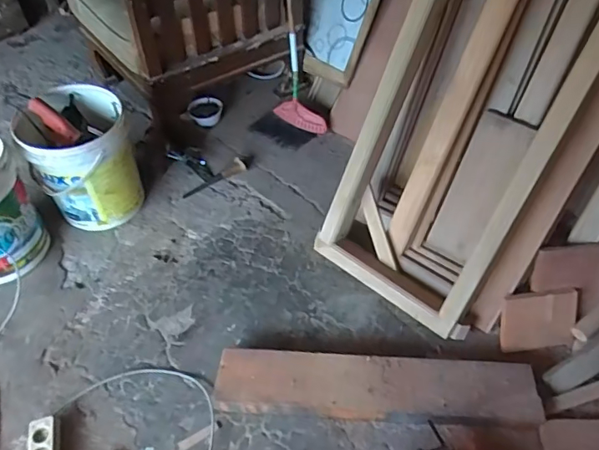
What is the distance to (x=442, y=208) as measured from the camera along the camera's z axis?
4.923 feet

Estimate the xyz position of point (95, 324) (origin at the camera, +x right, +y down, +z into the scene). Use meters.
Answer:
(-0.583, 0.287, 1.490)

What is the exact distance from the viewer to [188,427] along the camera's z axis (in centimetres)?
127.5

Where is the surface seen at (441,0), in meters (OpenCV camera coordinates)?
(0.368, -0.581, 1.282)

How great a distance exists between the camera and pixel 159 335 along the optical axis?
145.9cm

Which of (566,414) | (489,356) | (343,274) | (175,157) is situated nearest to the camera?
(566,414)

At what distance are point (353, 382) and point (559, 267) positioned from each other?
674 mm

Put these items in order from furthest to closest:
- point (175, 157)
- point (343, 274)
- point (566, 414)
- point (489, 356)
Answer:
point (175, 157)
point (343, 274)
point (489, 356)
point (566, 414)

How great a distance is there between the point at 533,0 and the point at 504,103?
269 millimetres

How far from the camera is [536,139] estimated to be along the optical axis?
3.796ft

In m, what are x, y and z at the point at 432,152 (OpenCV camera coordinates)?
(0.379, -0.206, 1.415)

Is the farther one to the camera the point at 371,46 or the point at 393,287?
the point at 371,46

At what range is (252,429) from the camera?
1.286 m

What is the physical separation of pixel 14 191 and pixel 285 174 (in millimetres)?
845

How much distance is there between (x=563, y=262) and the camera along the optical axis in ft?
4.556

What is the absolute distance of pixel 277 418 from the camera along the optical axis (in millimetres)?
1283

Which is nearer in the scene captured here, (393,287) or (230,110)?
(393,287)

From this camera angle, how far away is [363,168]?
146.1cm

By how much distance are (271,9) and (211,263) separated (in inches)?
39.30

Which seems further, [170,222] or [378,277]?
[170,222]

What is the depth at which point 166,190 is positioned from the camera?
5.974 ft

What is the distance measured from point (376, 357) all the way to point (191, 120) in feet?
3.948

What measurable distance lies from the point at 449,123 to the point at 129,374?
3.621 ft
